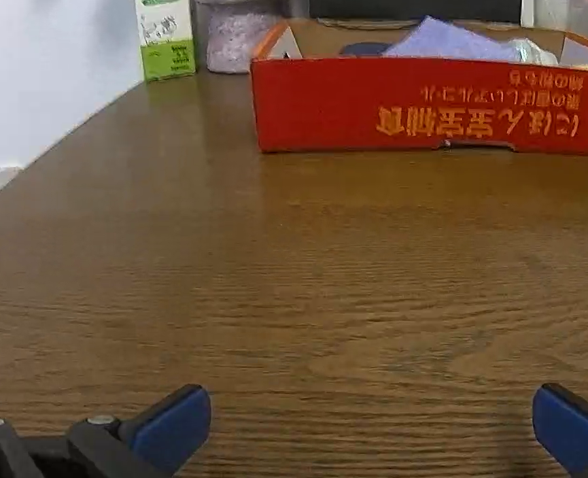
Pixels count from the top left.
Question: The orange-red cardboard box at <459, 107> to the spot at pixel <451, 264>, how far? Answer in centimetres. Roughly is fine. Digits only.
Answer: 15

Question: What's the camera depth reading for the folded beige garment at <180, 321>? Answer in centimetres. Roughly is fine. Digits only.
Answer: Can't see any folded beige garment

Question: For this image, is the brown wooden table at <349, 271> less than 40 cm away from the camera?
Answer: Yes

